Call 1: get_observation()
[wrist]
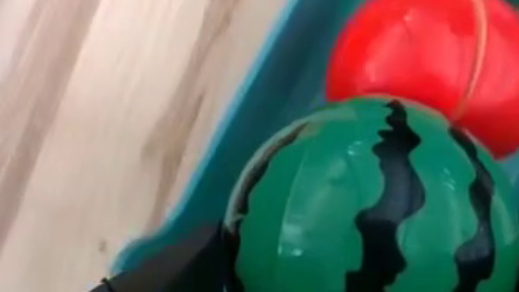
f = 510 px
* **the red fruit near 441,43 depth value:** 11.6 cm
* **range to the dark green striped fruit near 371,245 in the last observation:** 7.5 cm
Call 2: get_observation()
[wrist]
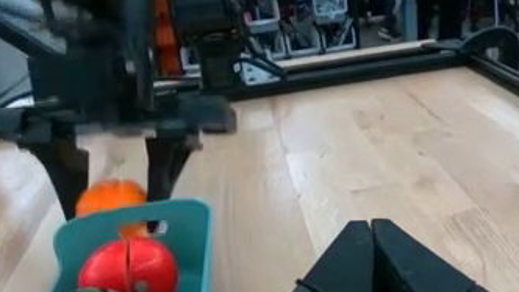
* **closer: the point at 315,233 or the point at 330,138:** the point at 315,233
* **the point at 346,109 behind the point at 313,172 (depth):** 14.4 cm
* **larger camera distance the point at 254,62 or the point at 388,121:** the point at 254,62
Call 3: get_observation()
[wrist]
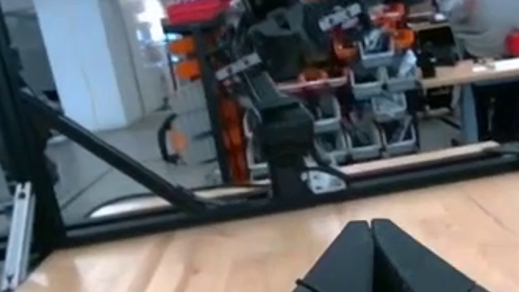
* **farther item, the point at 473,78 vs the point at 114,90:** the point at 114,90
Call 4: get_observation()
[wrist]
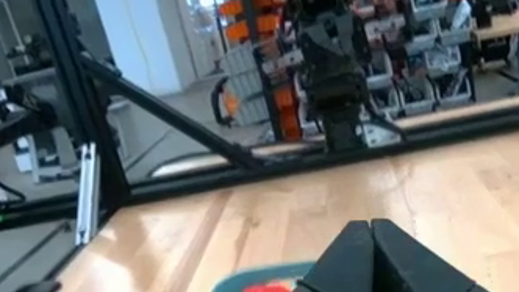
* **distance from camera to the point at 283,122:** 262.9 cm
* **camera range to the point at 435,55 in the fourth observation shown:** 209.8 cm
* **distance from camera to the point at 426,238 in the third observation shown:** 56.5 cm
